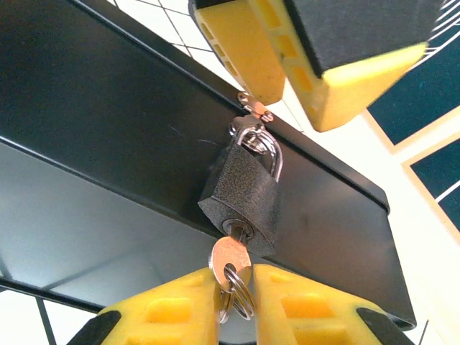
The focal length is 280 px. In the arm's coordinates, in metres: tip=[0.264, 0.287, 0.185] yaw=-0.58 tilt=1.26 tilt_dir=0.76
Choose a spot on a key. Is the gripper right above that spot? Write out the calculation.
Key: at (230, 257)
Where the gripper would land: (236, 280)
Gap right in the picture: about -0.007 m
Gap up in the picture: about 0.004 m
Picture right, in the arm's axes = (cos(yaw), sin(yaw)) = (cos(-0.58), sin(-0.58)) = (0.836, -0.548)
Picture up, in the arm's axes = (-sin(yaw), cos(yaw)) = (0.548, 0.836)
Move = gap right * picture right + gap up * picture up = -0.007 * (0.836, -0.548) + 0.004 * (0.548, 0.836) = (-0.004, 0.007) m
Target = tip + move = (0.264, 0.287) + (-0.004, 0.007) = (0.260, 0.294) m
Length of the move = sqrt((-0.004)^2 + 0.007^2) = 0.008 m
Lined up (within 0.02 m)? 0.008 < 0.02, so yes
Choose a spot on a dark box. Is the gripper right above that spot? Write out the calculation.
Dark box: at (108, 108)
Where the gripper would land: (236, 280)
Gap right in the picture: about -0.056 m
Gap up in the picture: about 0.048 m
Picture right, in the arm's axes = (cos(yaw), sin(yaw)) = (cos(-0.58), sin(-0.58)) = (0.836, -0.548)
Picture up, in the arm's axes = (-sin(yaw), cos(yaw)) = (0.548, 0.836)
Move = gap right * picture right + gap up * picture up = -0.056 * (0.836, -0.548) + 0.048 * (0.548, 0.836) = (-0.021, 0.071) m
Target = tip + move = (0.264, 0.287) + (-0.021, 0.071) = (0.243, 0.358) m
Length of the move = sqrt((-0.021)^2 + 0.071^2) = 0.074 m
Lined up (within 0.02 m)? 0.074 >= 0.02, so no
